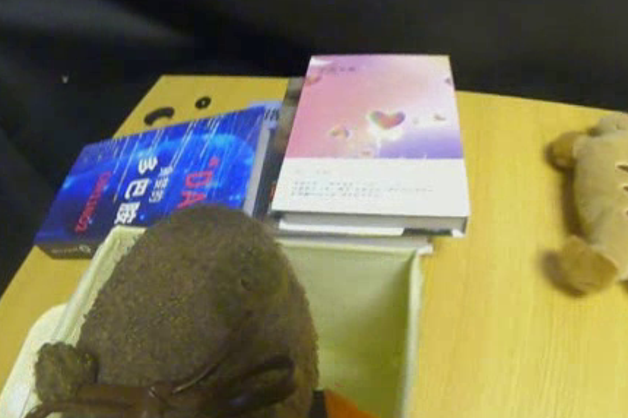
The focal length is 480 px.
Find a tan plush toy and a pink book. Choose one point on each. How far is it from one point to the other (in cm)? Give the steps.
Tan plush toy: pixel (618, 203), depth ≈ 37.1 cm
Pink book: pixel (376, 138), depth ≈ 42.0 cm
Offset in the image plane ≈ 23.4 cm
Depth offset = 42.0 - 37.1 = 4.9 cm
Distance = sqrt(offset in the image plane^2 + depth offset^2) = sqrt(23.4^2 + 4.9^2) = 23.9 cm
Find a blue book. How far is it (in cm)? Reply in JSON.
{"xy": [157, 177], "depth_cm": 49.4}
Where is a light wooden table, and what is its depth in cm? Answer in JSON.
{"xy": [552, 393], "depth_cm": 33.0}
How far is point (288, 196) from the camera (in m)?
0.389
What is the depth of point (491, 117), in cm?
56.7
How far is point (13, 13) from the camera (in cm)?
69.4
